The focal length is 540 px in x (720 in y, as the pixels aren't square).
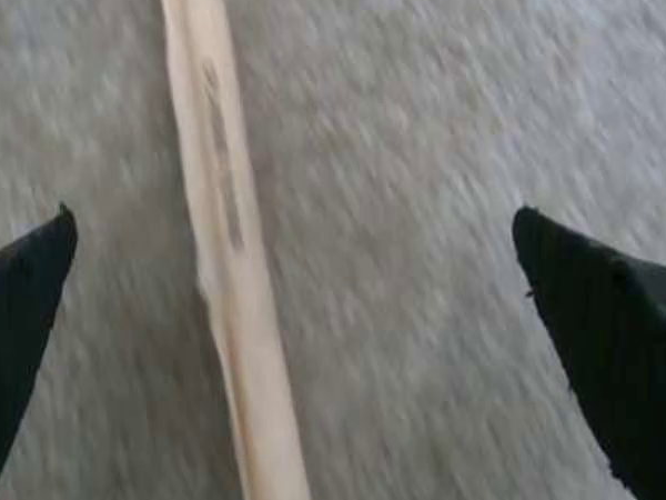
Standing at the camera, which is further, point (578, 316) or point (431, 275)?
point (431, 275)

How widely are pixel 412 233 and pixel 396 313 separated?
0.019 metres

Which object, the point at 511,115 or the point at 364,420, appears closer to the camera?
the point at 364,420

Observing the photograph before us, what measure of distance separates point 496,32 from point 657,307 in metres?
0.114

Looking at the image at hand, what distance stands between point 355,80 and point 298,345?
6.7 cm

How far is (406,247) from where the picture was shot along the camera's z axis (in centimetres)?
16.4

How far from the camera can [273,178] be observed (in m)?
0.160

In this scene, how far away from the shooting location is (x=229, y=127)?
0.136m

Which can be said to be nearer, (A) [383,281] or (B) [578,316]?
(B) [578,316]

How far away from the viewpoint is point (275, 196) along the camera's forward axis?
159mm

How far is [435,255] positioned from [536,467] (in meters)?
0.051

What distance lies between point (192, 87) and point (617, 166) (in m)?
0.136

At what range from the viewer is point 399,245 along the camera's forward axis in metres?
0.164

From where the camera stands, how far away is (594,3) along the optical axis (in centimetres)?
19.8

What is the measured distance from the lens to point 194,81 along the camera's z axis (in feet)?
0.448

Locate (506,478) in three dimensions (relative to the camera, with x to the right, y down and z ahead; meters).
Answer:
(0.046, 0.046, 0.154)

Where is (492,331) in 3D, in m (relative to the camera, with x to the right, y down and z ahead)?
(0.045, 0.017, 0.163)

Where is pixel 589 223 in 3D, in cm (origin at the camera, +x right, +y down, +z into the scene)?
(7.9, -0.6, 17.9)

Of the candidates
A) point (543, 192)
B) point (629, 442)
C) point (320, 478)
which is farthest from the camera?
point (543, 192)

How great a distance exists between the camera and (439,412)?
6.10 inches

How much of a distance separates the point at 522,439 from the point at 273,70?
10.8 centimetres

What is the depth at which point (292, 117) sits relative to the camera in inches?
6.52

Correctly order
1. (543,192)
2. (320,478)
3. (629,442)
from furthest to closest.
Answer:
(543,192) > (320,478) > (629,442)
